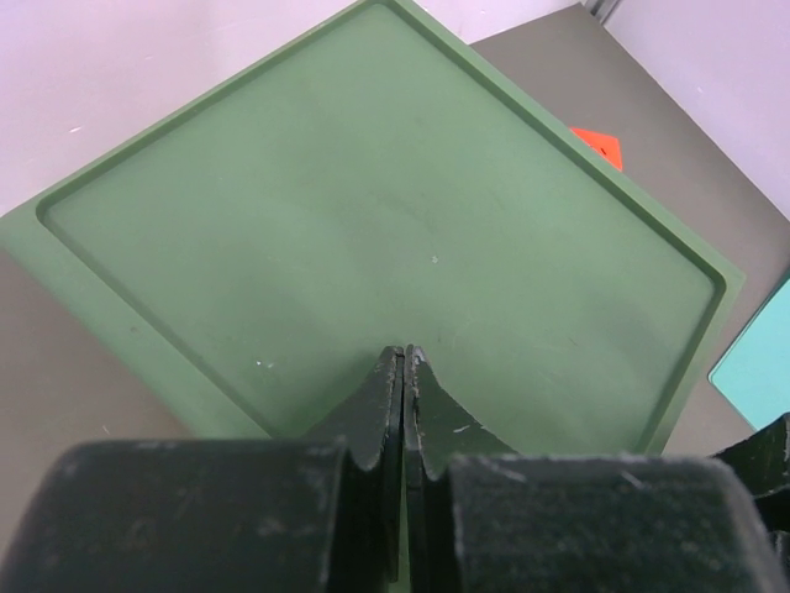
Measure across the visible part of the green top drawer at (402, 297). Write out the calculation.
Real span ≈ 17.1 cm
Opposite edges: (179, 113), (588, 451)
Span in the image = √((588 - 179)² + (451 - 113)²) = 531 px
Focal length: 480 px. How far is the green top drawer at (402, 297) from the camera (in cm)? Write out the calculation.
Depth = focal length · real span / span in the image = 480 · 17.1 / 531 = 15.5 cm
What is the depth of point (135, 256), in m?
0.138
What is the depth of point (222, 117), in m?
0.162
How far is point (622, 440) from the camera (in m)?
0.155
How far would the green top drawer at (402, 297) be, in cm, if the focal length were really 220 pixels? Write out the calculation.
Depth = focal length · real span / span in the image = 220 · 17.1 / 531 = 7.1 cm
